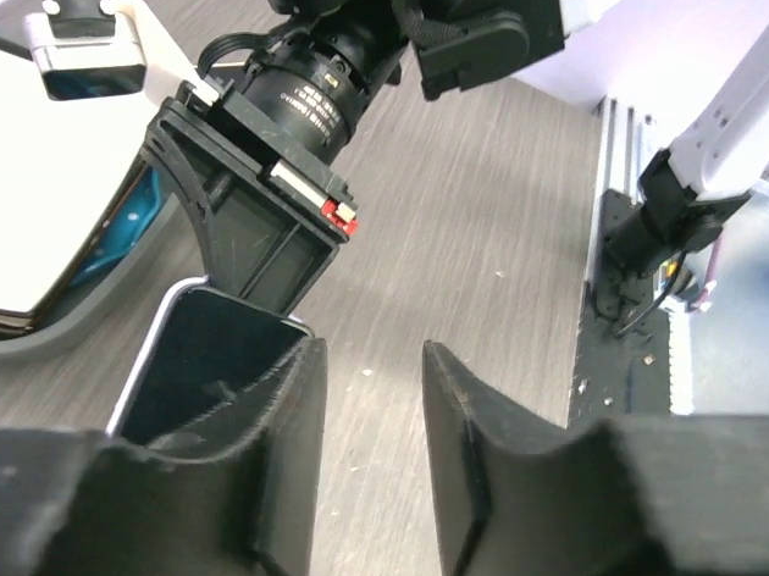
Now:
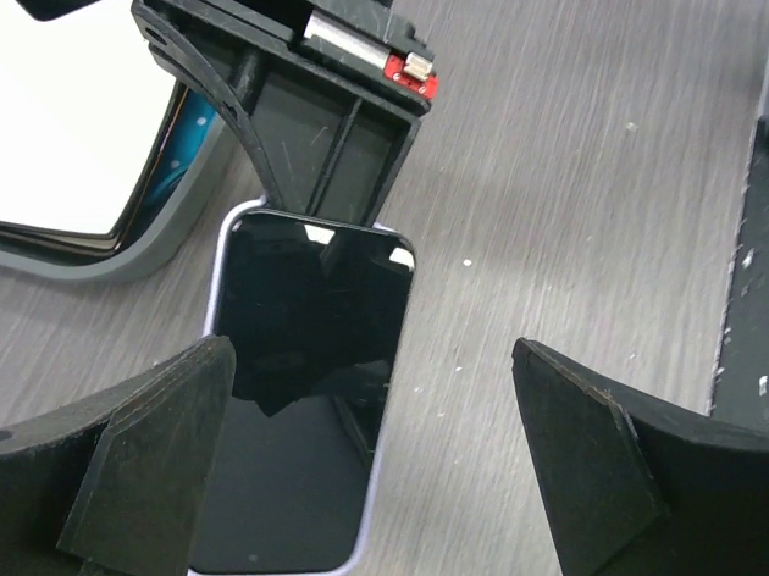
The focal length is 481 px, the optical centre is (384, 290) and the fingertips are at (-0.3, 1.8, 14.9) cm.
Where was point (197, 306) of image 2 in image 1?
[99, 394]
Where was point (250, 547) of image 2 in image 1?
out of view
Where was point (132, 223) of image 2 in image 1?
[52, 304]
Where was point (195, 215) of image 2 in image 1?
[114, 303]
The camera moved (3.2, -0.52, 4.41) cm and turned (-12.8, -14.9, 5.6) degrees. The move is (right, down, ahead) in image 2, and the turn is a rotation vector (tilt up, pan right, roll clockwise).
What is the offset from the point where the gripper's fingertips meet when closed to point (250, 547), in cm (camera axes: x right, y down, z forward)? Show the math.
Match in image 1: out of view, so can't triangulate
Depth ≈ 18.6 cm
Right of the camera = (x - centre x) * depth / focal length = (250 - 384) * 18.6 / 481 = -5.2 cm
Down from the camera = (y - centre y) * depth / focal length = (547 - 290) * 18.6 / 481 = 9.9 cm
From the fingertips = (right, down, depth) - fingertips = (-5.2, 9.9, 18.6) - (-0.3, 1.8, 14.9) = (-4.9, 8.1, 3.7) cm
Would closing now pinch that exact spot? no
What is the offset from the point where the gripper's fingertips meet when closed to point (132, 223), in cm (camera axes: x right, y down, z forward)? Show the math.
Match in image 1: (52, 304)
Lens distortion: small
Corrected for the turn = (52, 304) rotated by (12.8, 14.9, -5.6) degrees = (207, 223)
Disparity in x = 207 - 132 = 75 px
Pixels from centre = 207 - 384 = -177 px
Depth = (focal length * move right - pixels from centre * move ahead) / disparity = (481 * 3.2 - (-177) * 4.41) / 75 = (1539.2 - (-780.57)) / 75 = 2319.77 / 75 = 30.9 cm
Right of the camera ≈ -16.4 cm
Down from the camera ≈ -4.3 cm
From the fingertips = (right, down, depth) - fingertips = (-16.4, -4.3, 30.9) - (-0.3, 1.8, 14.9) = (-16.1, -6.1, 16.0) cm
Would closing now pinch that exact spot? no
